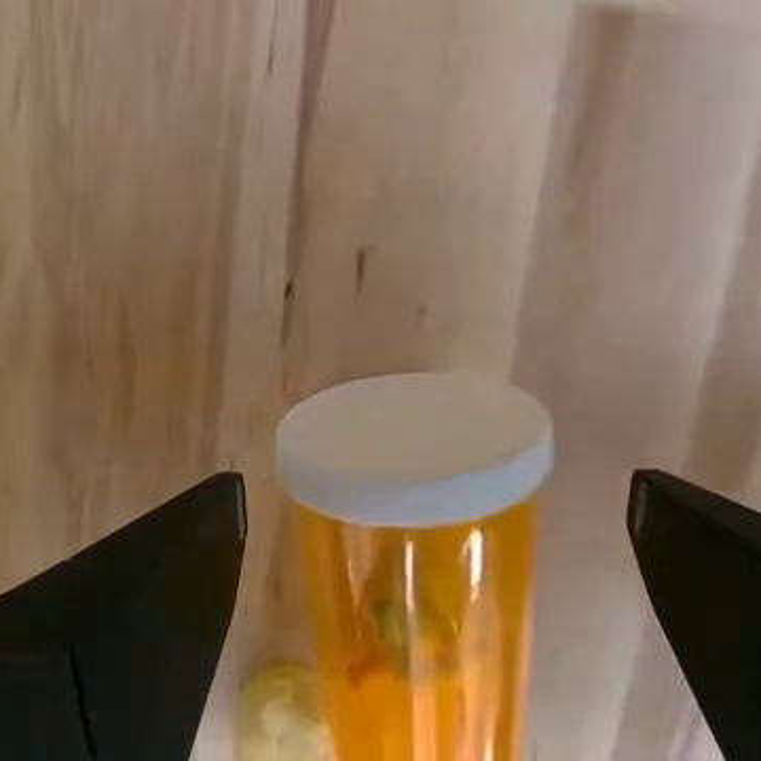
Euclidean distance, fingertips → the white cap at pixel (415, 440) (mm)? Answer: 10 mm
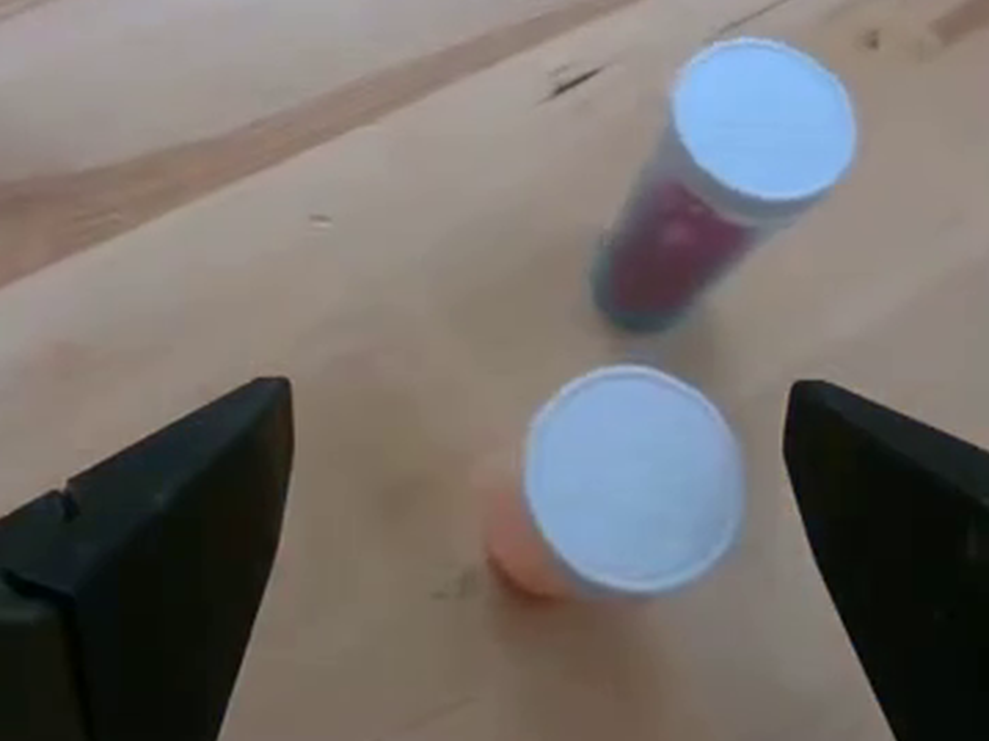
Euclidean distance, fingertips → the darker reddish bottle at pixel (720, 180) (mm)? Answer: 40 mm
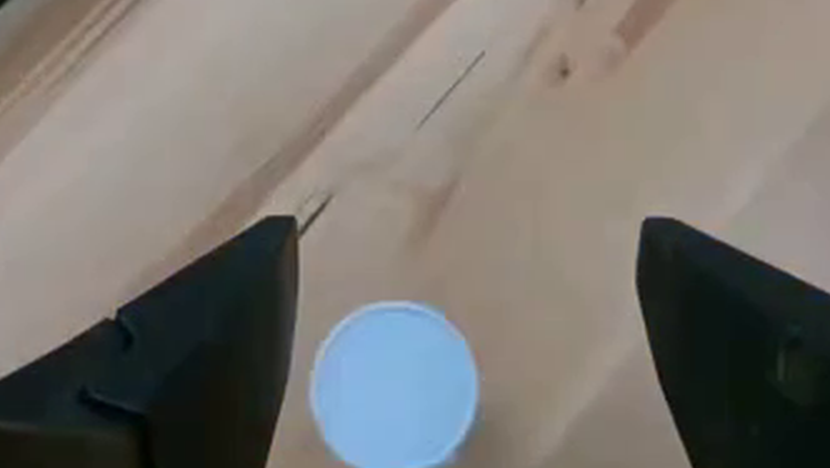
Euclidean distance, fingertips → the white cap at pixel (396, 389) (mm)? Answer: 30 mm
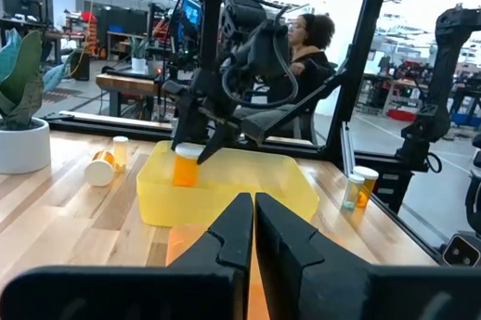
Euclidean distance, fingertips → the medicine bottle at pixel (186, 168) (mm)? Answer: 409 mm
